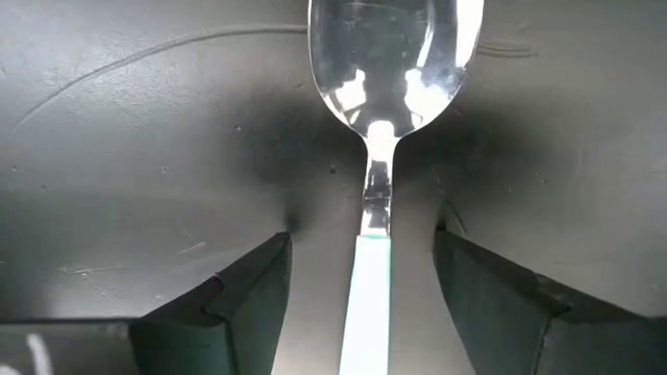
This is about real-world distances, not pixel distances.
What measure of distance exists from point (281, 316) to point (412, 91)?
0.07 metres

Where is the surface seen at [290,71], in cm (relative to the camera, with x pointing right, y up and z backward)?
(-1.3, 3.4, -9.7)

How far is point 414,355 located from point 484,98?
0.333 feet

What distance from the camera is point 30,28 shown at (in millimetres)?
99

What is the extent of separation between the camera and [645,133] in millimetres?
95

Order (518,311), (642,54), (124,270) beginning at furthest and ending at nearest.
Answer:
(124,270)
(642,54)
(518,311)

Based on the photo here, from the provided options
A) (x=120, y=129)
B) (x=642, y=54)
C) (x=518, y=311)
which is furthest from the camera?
(x=120, y=129)

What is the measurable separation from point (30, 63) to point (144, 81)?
0.04 meters

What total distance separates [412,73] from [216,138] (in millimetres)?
63

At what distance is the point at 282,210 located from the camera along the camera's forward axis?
11.5cm

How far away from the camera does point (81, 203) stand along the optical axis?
0.397ft

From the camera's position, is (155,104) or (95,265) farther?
(95,265)

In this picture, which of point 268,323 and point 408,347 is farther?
point 408,347

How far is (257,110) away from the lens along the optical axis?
103 millimetres

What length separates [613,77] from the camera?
0.09 m

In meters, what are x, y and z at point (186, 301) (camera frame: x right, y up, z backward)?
(-0.028, -0.021, -0.063)

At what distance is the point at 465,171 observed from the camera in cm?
10.4

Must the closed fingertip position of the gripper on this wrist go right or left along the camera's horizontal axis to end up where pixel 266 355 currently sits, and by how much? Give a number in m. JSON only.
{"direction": "left", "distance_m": 0.027}

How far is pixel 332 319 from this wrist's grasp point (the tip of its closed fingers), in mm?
40

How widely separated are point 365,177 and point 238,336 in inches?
2.44

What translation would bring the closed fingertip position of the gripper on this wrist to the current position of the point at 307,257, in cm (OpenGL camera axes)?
(-2.0, -0.5, -1.2)

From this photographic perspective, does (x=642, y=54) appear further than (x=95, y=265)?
No

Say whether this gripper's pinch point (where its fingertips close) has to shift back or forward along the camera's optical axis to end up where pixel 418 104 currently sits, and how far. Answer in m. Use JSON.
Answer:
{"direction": "back", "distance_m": 0.024}

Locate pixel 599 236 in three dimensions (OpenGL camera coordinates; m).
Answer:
(0.086, -0.015, -0.109)

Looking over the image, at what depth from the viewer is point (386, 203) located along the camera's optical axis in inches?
4.21

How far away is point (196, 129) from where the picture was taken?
106 mm
